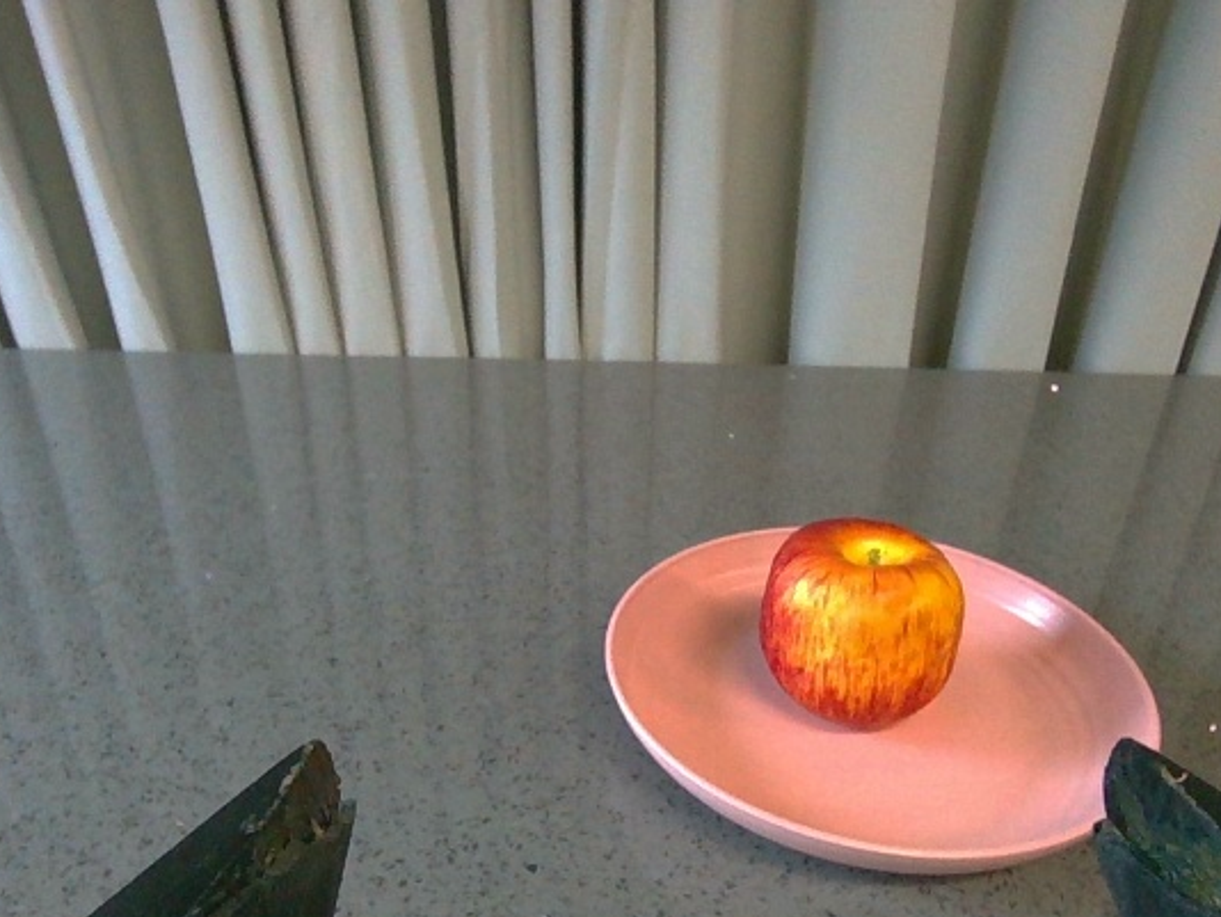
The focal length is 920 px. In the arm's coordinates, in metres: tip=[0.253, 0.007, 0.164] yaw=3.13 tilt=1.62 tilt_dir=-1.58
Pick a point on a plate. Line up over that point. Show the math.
Plate: at (991, 792)
Spot straight below the gripper: below the picture
Gap right in the picture ≈ 0.120 m
Gap up in the picture ≈ 0.158 m
Picture right, in the arm's axes = (cos(yaw), sin(yaw)) = (cos(3.13), sin(3.13)) = (-1.000, 0.012)
Picture up, in the arm's axes = (-sin(yaw), cos(yaw)) = (-0.012, -1.000)
Move = gap right × picture right + gap up × picture up = 0.120 × (-1.000, 0.012) + 0.158 × (-0.012, -1.000) = (-0.122, -0.157) m
New position = tip + move = (0.253, 0.007) + (-0.122, -0.157) = (0.131, -0.150) m
Length of the move = √((-0.122)² + (-0.157)²) = 0.199 m
Lined up before the move (within 0.02 m)? 0.199 ≥ 0.02, so no
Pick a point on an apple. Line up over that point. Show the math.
Apple: at (863, 623)
Spot straight below the gripper: below the picture
Gap right in the picture ≈ 0.073 m
Gap up in the picture ≈ 0.178 m
Picture right, in the arm's axes = (cos(yaw), sin(yaw)) = (cos(3.13), sin(3.13)) = (-1.000, 0.012)
Picture up, in the arm's axes = (-sin(yaw), cos(yaw)) = (-0.012, -1.000)
Move = gap right × picture right + gap up × picture up = 0.073 × (-1.000, 0.012) + 0.178 × (-0.012, -1.000) = (-0.075, -0.177) m
New position = tip + move = (0.253, 0.007) + (-0.075, -0.177) = (0.178, -0.170) m
Length of the move = √((-0.075)² + (-0.177)²) = 0.192 m
Lined up before the move (within 0.02 m)? 0.192 ≥ 0.02, so no
